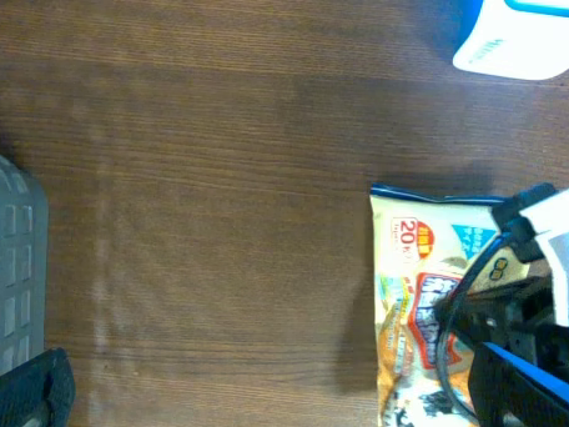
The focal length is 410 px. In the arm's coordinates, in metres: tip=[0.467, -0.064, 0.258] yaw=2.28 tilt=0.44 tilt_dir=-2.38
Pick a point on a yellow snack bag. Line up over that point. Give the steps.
Yellow snack bag: at (432, 232)
Where the gripper would land: (282, 257)
Error right in the picture ≈ 0.121 m
Error up in the picture ≈ 0.025 m
Picture right, in the arm's axes = (cos(yaw), sin(yaw)) = (cos(2.28), sin(2.28)) = (-0.651, 0.759)
Picture up, in the arm's axes = (-sin(yaw), cos(yaw)) = (-0.759, -0.651)
Move = error right × picture right + error up × picture up = 0.121 × (-0.651, 0.759) + 0.025 × (-0.759, -0.651) = (-0.098, 0.076) m
Goal = tip + move = (0.467, -0.064) + (-0.098, 0.076) = (0.369, 0.012) m
Length of the move = √((-0.098)² + 0.076²) = 0.124 m
Already lined up (within 0.02 m)? 0.124 ≥ 0.02, so no
